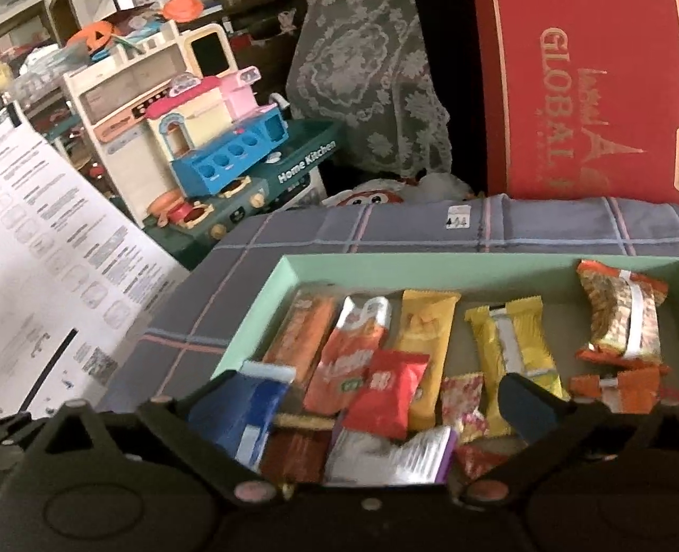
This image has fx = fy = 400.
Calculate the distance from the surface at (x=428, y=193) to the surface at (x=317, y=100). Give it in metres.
around 0.423 metres

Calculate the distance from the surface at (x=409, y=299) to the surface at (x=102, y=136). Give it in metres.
around 0.726 metres

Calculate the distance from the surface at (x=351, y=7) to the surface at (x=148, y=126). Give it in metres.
around 0.616 metres

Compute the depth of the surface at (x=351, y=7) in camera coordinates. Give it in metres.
around 0.897 metres

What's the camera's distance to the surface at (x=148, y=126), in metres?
around 0.786 metres

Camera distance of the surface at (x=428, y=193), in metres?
around 0.846 metres

